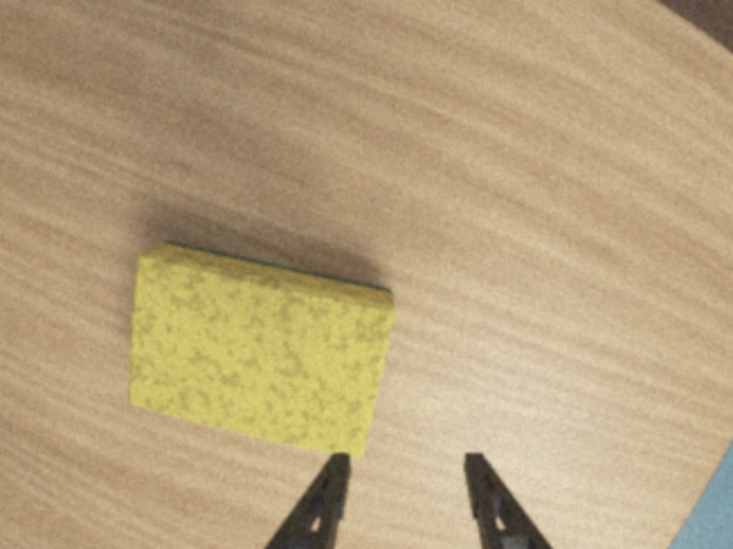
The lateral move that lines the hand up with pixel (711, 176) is 142 millimeters to the right.
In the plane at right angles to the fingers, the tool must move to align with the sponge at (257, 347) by 56 millimeters to the left and 22 millimeters up.
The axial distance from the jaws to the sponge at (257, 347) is 42 millimeters.
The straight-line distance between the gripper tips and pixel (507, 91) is 147 millimeters.
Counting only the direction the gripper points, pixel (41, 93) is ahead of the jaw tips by 65 millimeters.
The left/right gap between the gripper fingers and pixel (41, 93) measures 168 millimeters to the left.
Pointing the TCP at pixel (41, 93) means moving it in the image up.
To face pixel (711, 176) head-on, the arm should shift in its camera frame up.
